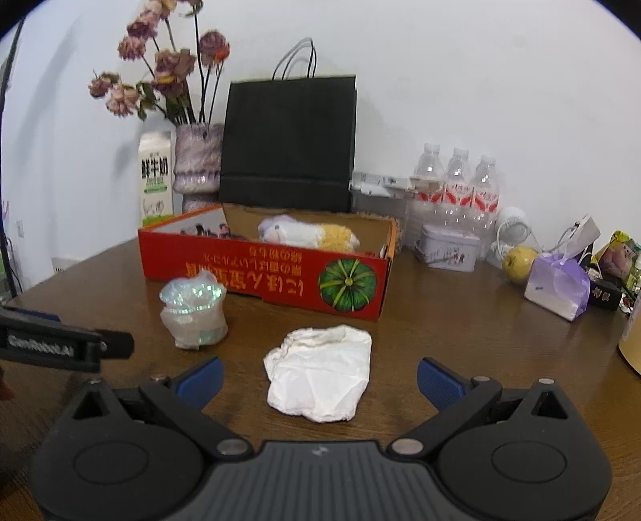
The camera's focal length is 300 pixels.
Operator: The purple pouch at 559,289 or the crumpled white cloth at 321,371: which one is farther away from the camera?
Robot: purple pouch
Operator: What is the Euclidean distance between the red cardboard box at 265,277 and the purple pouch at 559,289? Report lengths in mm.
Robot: 420
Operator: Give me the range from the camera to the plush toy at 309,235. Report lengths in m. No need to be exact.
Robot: 0.35
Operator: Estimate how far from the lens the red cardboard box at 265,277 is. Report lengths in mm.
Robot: 320
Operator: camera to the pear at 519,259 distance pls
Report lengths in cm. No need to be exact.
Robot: 43
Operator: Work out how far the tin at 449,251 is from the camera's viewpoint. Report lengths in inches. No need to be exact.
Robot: 19
